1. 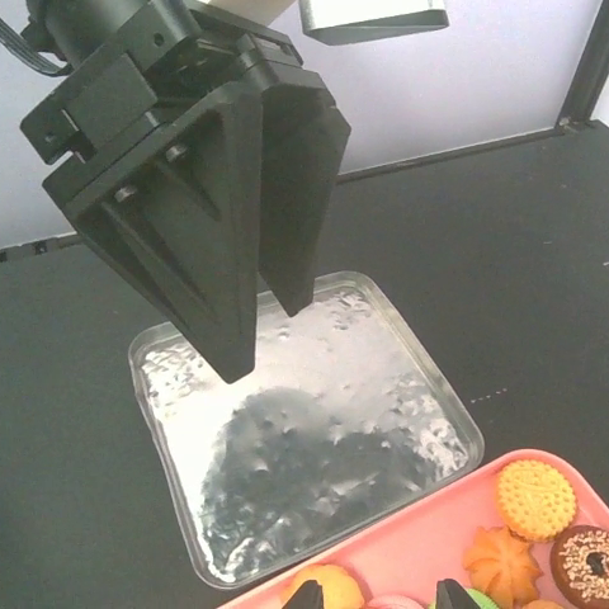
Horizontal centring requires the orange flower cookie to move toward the left.
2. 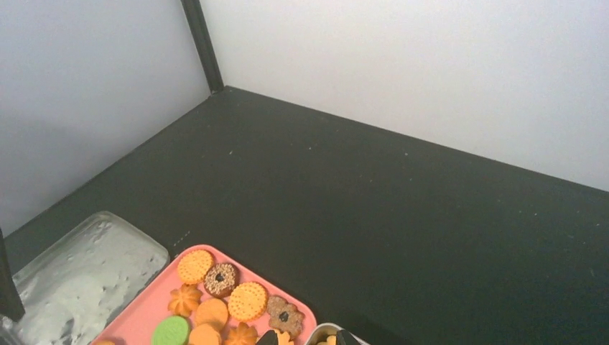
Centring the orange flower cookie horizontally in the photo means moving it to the right.
